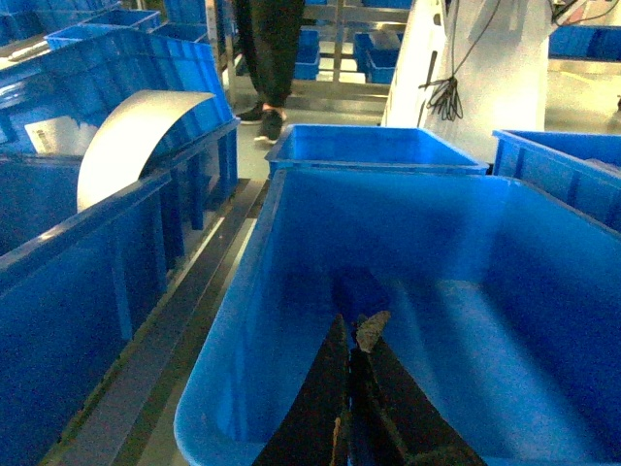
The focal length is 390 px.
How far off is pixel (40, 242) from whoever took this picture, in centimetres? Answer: about 26.7 cm
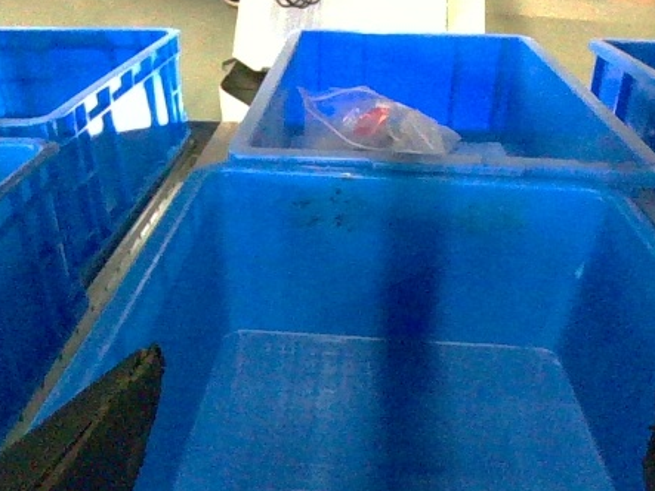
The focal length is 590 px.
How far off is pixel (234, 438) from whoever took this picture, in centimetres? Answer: about 43.4 cm
